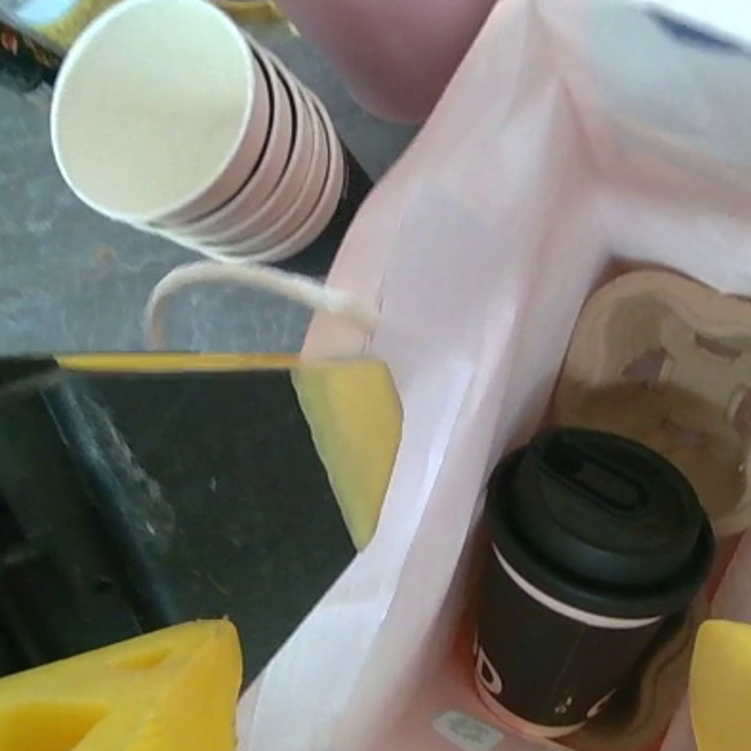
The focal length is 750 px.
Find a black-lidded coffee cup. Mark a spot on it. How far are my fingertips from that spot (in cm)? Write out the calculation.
Where the fingertips would meet: pixel (468, 657), depth ≈ 9.3 cm
Black-lidded coffee cup: pixel (603, 544), depth ≈ 25.8 cm
Forward = object depth - fingertip depth = 25.8 - 9.3 = 16.5 cm
Right of the fingertips ≈ 4.7 cm
Down from the fingertips ≈ 2.3 cm
Distance = √(forward² + right² + down²) = √(16.5² + 4.7² + 2.3²) = 17.3 cm
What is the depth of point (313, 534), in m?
0.13
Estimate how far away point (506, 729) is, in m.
0.31
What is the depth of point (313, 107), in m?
0.32
